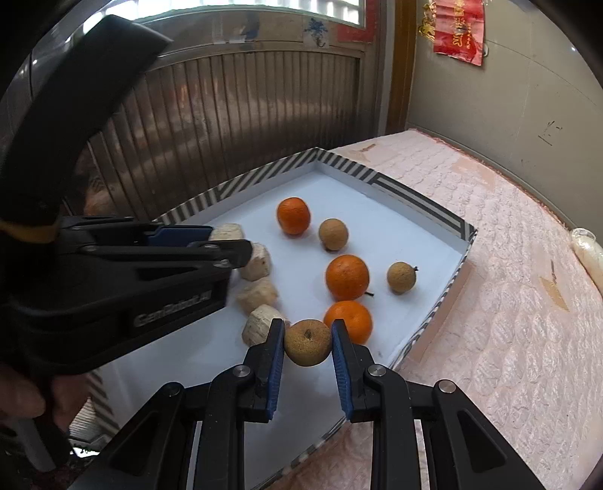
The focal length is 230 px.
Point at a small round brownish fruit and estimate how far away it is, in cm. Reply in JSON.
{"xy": [308, 337], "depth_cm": 10.5}
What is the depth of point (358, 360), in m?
0.09
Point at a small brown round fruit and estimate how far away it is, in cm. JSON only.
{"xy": [400, 274], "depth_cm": 16.1}
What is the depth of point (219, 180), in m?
0.41
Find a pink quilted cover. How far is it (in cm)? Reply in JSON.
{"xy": [499, 322], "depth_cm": 15.0}
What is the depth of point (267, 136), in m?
0.42
